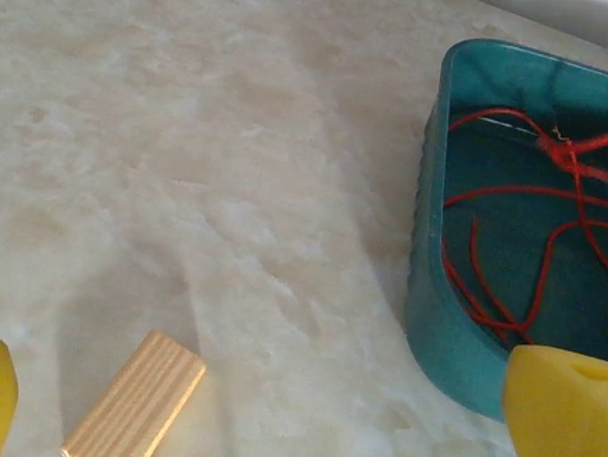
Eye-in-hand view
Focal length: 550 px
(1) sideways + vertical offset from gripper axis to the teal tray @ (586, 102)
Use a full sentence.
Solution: To center the teal tray @ (586, 102) on the tool axis, the gripper moves 22.3 cm to the right and 4.7 cm down.
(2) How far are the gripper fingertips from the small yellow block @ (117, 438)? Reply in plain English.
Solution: Straight-line range from the fingertips to the small yellow block @ (117, 438): 14.6 cm.
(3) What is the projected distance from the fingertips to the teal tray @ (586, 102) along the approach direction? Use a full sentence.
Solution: The fingertips would draw even with the teal tray @ (586, 102) after a forward move of 28.5 cm.
